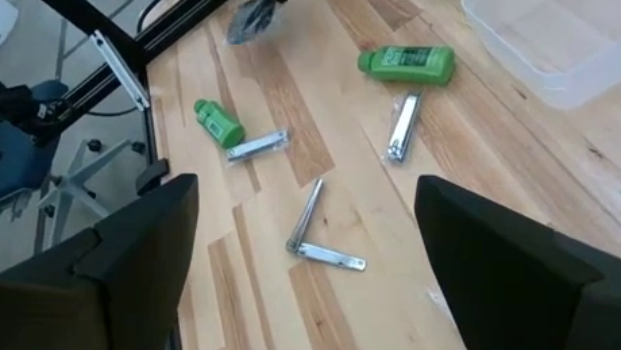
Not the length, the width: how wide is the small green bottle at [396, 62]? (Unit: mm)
About 37 mm.
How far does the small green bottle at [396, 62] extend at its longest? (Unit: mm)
102 mm or so.
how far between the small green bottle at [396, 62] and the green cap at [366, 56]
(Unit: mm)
Best guess: 42 mm.
